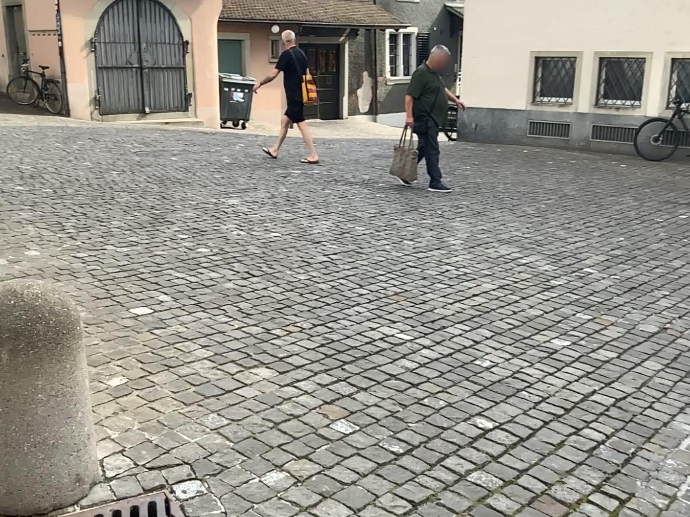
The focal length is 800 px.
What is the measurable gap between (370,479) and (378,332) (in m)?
1.60

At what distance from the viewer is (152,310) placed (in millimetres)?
4311

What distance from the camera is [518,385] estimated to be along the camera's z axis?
12.3 feet

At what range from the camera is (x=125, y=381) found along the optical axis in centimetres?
339

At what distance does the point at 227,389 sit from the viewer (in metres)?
3.40

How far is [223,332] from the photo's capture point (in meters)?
4.08

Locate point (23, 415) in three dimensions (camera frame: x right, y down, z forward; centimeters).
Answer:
(-96, 47, 235)

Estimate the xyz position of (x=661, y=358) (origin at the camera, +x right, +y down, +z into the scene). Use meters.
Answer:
(1.66, 0.53, 4.27)

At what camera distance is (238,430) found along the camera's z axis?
3027 mm

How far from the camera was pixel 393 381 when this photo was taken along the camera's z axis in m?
3.64

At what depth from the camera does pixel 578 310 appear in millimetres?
5005

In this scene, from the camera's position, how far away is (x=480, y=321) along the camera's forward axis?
4647mm

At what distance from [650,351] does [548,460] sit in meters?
1.61

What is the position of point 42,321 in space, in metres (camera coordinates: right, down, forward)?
(-0.89, 0.18, 2.34)
